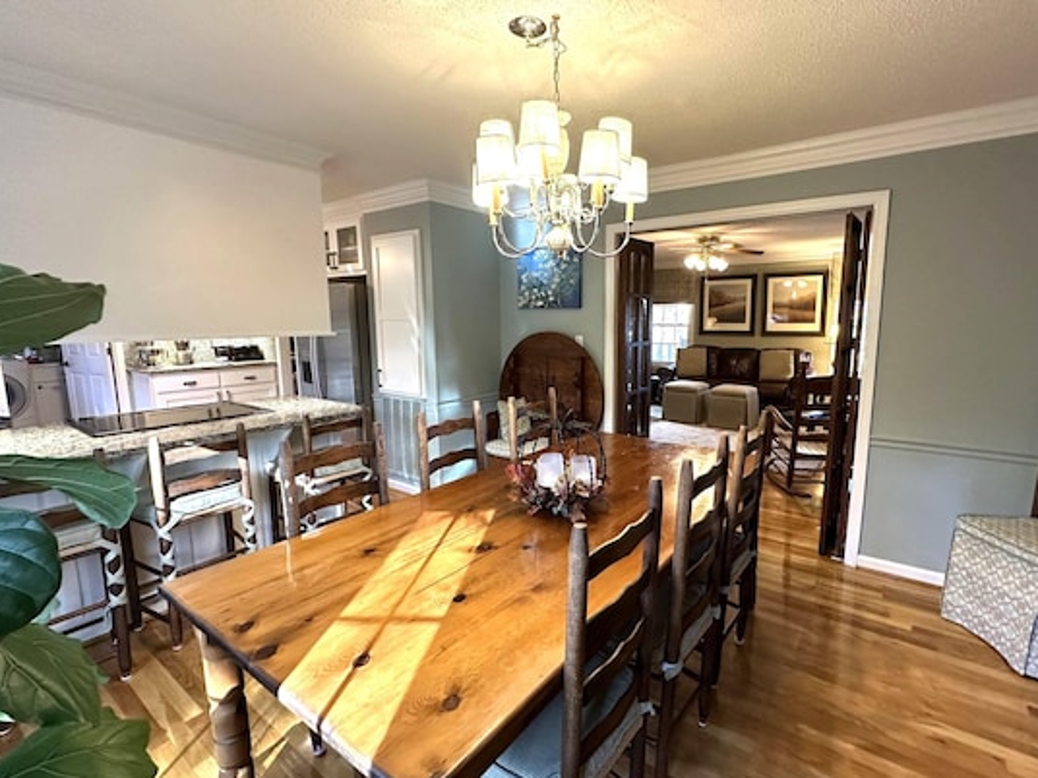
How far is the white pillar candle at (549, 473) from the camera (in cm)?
192.1
